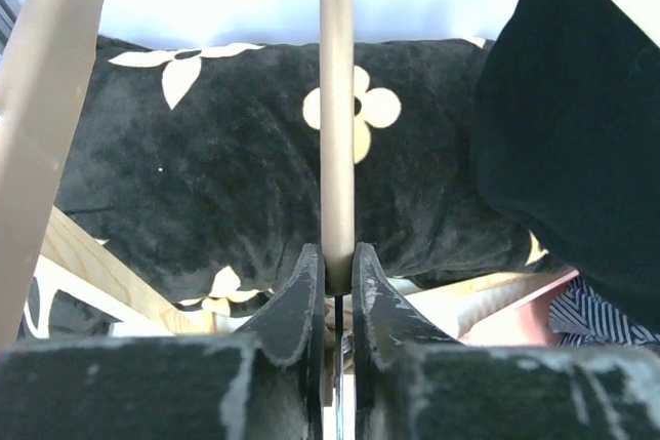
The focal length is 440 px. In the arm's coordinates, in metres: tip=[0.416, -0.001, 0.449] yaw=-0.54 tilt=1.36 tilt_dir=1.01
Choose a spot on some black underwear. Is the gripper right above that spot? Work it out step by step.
Black underwear: pixel (623, 153)
Where the gripper would land: (341, 250)
Error right in the picture ≈ 0.187 m
Error up in the picture ≈ 0.099 m
Picture right, in the arm's axes = (cos(yaw), sin(yaw)) = (cos(-0.54), sin(-0.54)) = (0.858, -0.514)
Picture up, in the arm's axes = (-sin(yaw), cos(yaw)) = (0.514, 0.858)
Move = error right · picture right + error up · picture up = 0.187 · (0.858, -0.514) + 0.099 · (0.514, 0.858) = (0.211, -0.011) m
Target = tip + move = (0.416, -0.001) + (0.211, -0.011) = (0.627, -0.012) m
Distance to move = √(0.211² + (-0.011)²) = 0.211 m
Lined up (within 0.02 m)? 0.211 ≥ 0.02, so no
